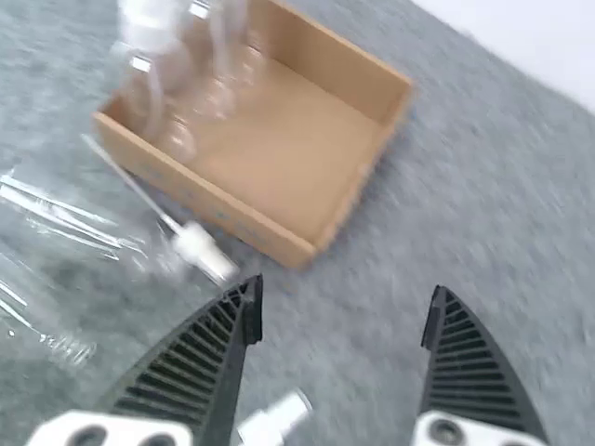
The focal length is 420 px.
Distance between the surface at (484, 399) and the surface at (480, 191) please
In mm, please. 268
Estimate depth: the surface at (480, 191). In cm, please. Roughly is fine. 33
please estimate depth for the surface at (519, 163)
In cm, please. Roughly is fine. 34
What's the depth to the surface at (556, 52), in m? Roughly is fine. 0.40
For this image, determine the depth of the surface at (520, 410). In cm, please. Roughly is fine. 8
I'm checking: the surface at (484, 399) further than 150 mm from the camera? Nope
